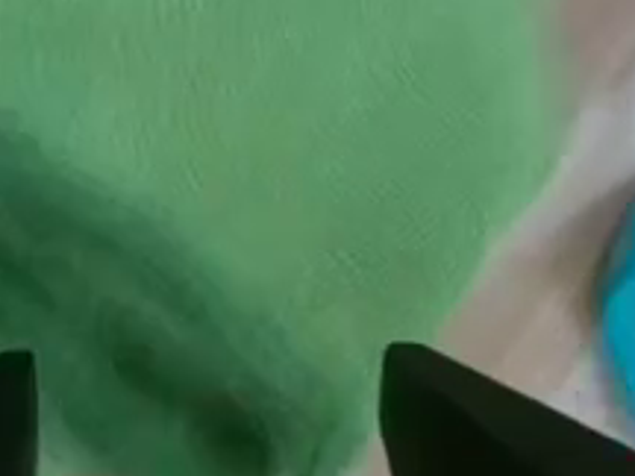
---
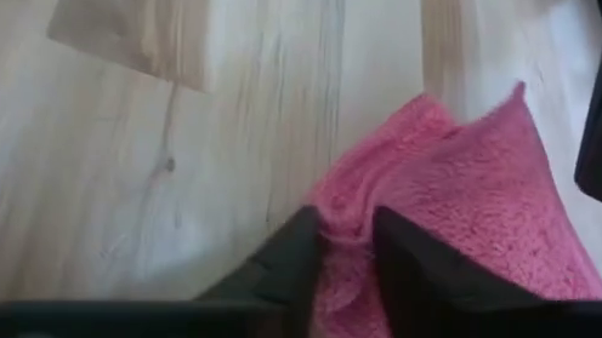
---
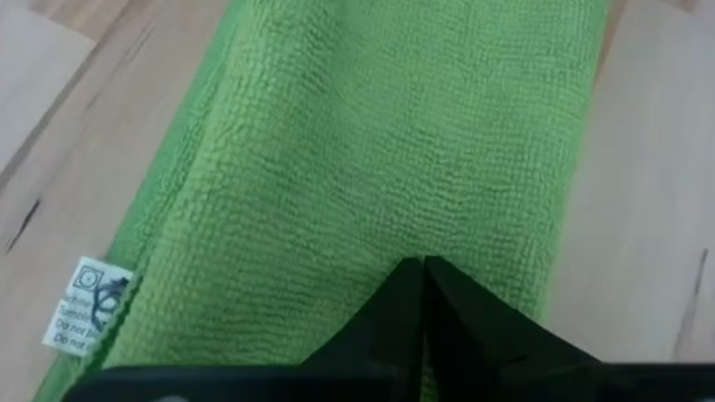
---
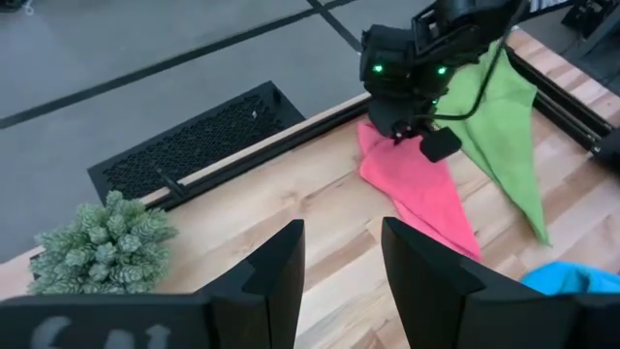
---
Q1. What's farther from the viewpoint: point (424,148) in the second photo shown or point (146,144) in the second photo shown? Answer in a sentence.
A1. Of point (424,148) in the second photo shown and point (146,144) in the second photo shown, the camera is farther from point (424,148) in the second photo shown.

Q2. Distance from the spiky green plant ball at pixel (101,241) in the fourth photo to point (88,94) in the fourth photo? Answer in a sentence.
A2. Going straight from point (88,94) in the fourth photo to the spiky green plant ball at pixel (101,241) in the fourth photo covers 177.7 centimeters.

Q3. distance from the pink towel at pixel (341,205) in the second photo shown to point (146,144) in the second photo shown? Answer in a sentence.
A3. The vector from the pink towel at pixel (341,205) in the second photo shown to point (146,144) in the second photo shown has a length of 5.6 centimeters.

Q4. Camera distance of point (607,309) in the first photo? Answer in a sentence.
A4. The distance from the camera to point (607,309) in the first photo is 25.0 centimeters.

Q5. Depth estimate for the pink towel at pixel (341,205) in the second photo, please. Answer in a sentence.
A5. The distance from the camera to the pink towel at pixel (341,205) in the second photo is 11.6 centimeters.

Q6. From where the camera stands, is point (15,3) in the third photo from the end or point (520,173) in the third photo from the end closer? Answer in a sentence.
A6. Between point (520,173) in the third photo from the end and point (15,3) in the third photo from the end, the nearer to the camera turns out to be point (15,3) in the third photo from the end.

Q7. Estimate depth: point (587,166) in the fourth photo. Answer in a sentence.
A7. From where the picture was taken, point (587,166) in the fourth photo is about 59.5 centimeters away.

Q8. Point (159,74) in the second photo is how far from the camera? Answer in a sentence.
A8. The distance from the camera to point (159,74) in the second photo is 10.1 centimeters.

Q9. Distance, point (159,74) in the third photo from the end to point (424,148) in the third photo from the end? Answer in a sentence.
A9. The 3D distance between point (159,74) in the third photo from the end and point (424,148) in the third photo from the end comes to 9.0 centimeters.

